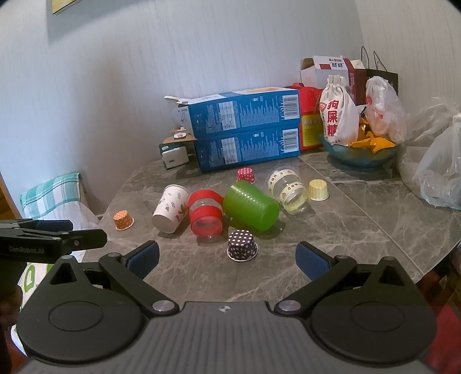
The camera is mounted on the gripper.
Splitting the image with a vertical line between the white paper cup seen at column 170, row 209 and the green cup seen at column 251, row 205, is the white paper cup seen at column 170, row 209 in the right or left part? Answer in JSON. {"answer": "left"}
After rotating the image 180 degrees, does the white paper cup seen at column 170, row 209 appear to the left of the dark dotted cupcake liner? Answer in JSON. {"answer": "no"}
